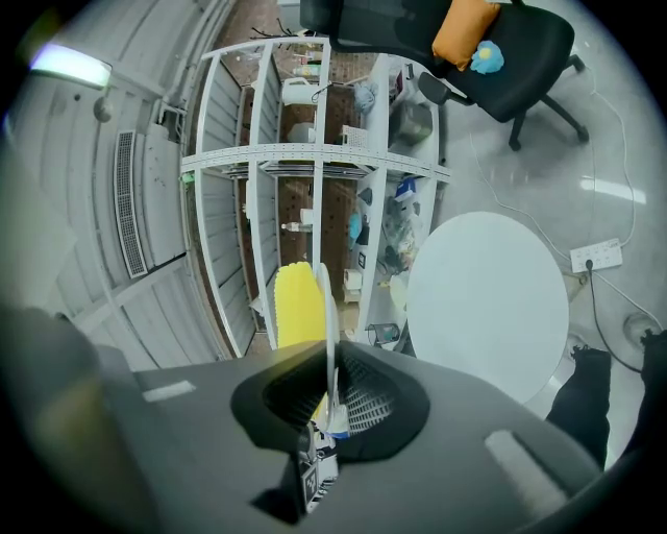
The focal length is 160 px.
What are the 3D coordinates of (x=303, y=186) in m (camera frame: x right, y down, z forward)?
(-0.317, -0.776, 1.441)

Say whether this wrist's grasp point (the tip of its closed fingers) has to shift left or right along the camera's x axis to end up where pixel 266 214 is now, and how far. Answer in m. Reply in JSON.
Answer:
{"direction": "left", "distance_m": 0.568}

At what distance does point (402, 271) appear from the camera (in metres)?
1.345

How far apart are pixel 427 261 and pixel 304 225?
850mm

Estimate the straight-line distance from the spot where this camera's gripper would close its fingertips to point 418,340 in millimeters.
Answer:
505

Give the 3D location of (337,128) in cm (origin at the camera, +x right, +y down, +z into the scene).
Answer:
(1.2, -133.8, 126.4)

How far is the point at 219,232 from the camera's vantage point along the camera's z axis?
3.710 feet

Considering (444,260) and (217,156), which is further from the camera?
(217,156)

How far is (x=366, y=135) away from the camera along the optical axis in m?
1.031

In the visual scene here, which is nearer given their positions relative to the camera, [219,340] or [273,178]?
[273,178]

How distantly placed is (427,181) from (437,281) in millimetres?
965

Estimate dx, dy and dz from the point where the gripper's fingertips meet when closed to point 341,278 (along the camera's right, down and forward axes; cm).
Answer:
(7.1, 11.4, 174.1)

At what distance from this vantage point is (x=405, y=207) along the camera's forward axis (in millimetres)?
1300

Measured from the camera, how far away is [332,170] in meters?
1.340

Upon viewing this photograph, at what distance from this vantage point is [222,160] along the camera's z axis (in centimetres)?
75.7

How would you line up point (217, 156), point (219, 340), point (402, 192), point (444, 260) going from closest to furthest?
point (444, 260)
point (217, 156)
point (402, 192)
point (219, 340)

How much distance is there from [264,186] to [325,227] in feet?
2.415

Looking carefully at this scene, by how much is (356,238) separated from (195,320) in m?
2.526

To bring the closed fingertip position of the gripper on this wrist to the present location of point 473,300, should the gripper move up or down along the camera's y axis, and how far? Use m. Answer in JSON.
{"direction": "down", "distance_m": 0.032}

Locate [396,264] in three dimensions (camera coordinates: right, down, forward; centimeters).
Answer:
(57.2, -0.4, 142.9)

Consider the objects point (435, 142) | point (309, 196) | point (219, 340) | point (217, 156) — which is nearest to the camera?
point (217, 156)

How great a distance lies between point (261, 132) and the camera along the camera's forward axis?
82.4 centimetres

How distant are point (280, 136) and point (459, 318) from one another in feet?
6.031

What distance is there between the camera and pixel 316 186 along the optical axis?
2.962 feet

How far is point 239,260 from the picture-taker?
1526 millimetres

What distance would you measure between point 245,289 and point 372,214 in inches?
62.52

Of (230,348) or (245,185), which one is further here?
(230,348)
